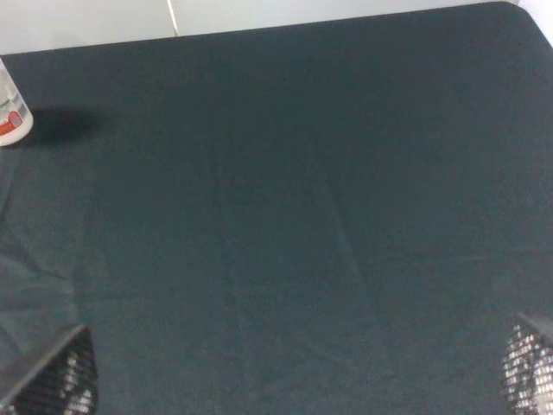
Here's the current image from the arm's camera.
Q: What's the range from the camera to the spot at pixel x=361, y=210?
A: 467mm
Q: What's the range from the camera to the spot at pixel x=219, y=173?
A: 503mm
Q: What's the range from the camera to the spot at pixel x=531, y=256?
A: 431mm
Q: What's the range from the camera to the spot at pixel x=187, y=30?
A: 655mm
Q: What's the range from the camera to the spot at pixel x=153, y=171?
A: 507mm
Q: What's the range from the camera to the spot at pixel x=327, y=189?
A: 484mm
